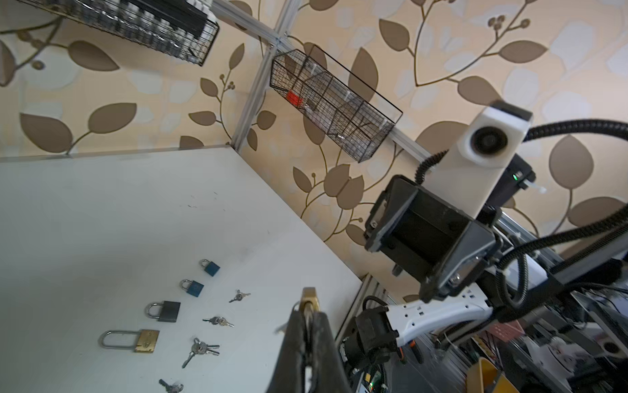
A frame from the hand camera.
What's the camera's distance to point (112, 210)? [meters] 0.48 m.
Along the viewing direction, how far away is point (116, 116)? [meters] 0.57 m.
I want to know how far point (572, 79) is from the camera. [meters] 0.50 m.
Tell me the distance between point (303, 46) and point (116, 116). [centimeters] 58 cm.
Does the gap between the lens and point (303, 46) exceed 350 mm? Yes.
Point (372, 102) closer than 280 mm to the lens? No.
